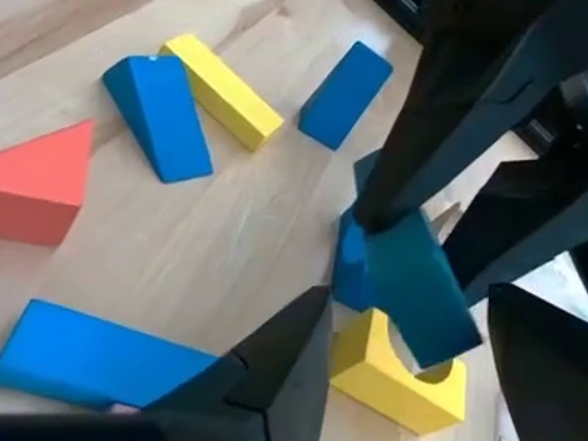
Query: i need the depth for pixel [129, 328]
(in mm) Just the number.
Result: 184
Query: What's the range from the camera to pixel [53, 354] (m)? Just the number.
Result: 0.167
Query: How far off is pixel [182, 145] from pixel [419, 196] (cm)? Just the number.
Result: 16.5
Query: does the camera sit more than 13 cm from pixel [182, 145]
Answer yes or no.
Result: Yes
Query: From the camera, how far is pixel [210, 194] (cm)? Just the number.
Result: 25.4
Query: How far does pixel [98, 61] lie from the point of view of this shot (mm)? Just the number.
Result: 260
